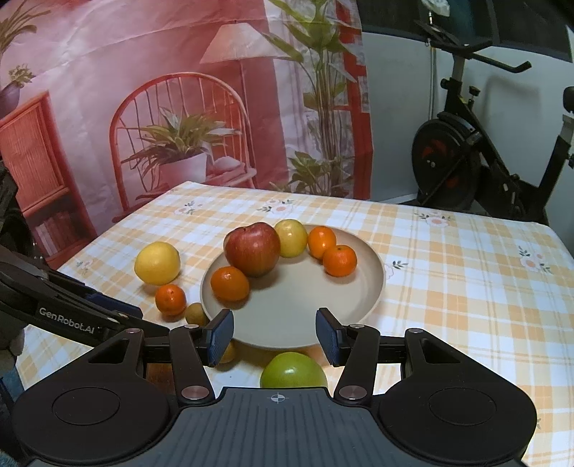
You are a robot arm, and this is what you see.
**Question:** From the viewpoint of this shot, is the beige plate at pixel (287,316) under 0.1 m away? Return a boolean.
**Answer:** false

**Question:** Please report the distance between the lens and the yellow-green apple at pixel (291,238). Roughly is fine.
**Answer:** about 0.32 m

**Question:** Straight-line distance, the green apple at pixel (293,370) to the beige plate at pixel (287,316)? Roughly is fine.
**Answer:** about 0.09 m

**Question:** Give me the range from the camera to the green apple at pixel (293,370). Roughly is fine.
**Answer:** about 0.17 m

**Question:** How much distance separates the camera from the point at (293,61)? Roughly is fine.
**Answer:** about 0.69 m

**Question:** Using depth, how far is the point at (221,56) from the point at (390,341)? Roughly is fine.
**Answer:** about 0.79 m

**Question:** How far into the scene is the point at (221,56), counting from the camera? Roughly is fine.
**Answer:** about 0.60 m

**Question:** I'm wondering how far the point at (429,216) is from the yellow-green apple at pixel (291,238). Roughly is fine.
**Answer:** about 0.25 m

